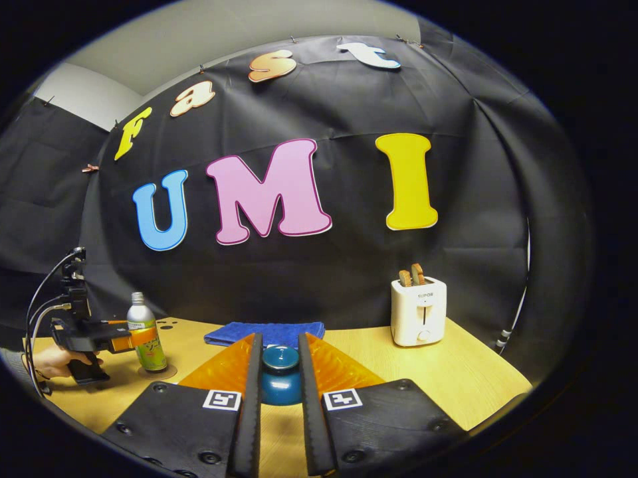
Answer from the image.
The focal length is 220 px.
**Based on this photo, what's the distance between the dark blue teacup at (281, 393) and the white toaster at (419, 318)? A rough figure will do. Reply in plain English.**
Just about 41 centimetres.

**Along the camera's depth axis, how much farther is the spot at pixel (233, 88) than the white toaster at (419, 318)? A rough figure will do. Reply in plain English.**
31 centimetres more distance.

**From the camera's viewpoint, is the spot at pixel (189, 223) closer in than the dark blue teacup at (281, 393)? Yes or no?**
No

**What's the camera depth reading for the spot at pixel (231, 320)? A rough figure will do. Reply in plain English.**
Depth: 71 centimetres.

